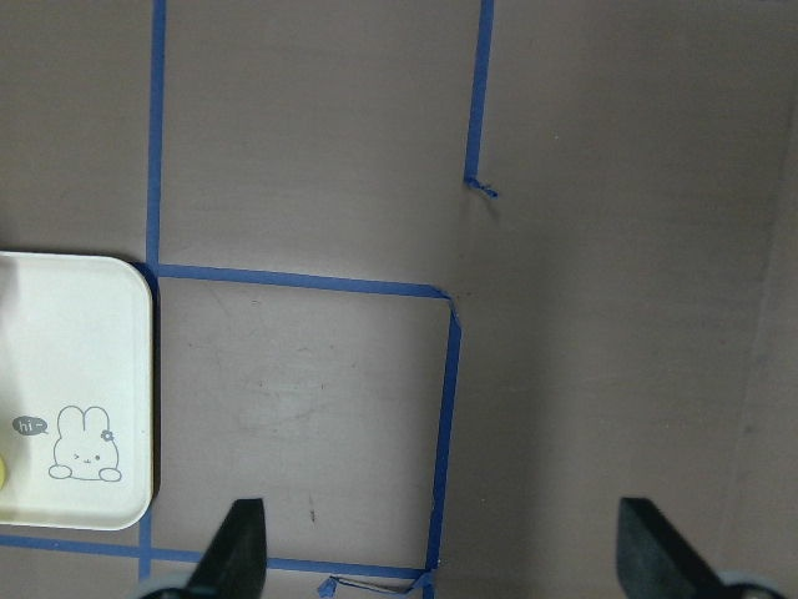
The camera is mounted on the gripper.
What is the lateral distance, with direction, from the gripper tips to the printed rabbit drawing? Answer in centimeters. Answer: left: 27.5 centimeters
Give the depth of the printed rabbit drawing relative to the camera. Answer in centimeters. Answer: ~47.3 centimeters
